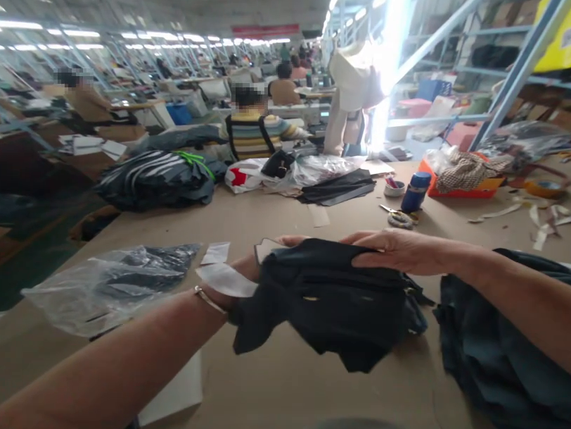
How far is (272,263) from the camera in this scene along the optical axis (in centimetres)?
18.4

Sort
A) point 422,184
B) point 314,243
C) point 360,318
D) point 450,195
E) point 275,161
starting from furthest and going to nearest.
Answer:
point 275,161 → point 450,195 → point 422,184 → point 360,318 → point 314,243

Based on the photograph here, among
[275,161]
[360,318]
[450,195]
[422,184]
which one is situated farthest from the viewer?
[275,161]

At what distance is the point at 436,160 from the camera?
2.691 ft

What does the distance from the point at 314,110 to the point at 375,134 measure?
896mm

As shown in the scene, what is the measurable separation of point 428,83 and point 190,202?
88.73 inches

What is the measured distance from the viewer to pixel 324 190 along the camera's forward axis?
97.9 centimetres

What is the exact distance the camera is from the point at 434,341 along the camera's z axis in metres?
0.419

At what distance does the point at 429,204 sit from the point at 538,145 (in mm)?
748

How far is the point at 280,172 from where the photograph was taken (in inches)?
40.90

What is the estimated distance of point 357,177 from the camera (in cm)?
101.5

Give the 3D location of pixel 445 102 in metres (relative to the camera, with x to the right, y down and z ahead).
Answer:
(1.247, -1.165, 1.554)

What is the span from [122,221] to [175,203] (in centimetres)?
22.8

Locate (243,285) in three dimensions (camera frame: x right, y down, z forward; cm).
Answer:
(-3.4, 8.1, 19.5)

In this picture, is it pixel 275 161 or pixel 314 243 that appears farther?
pixel 275 161

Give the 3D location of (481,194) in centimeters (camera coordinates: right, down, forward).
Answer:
(79.1, -10.8, 76.4)

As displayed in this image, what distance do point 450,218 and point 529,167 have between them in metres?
0.764

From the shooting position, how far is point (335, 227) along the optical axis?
0.771 metres

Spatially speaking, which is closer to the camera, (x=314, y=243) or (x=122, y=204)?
(x=314, y=243)

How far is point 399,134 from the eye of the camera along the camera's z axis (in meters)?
1.498

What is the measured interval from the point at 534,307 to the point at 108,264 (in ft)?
2.665

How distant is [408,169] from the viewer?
3.567ft
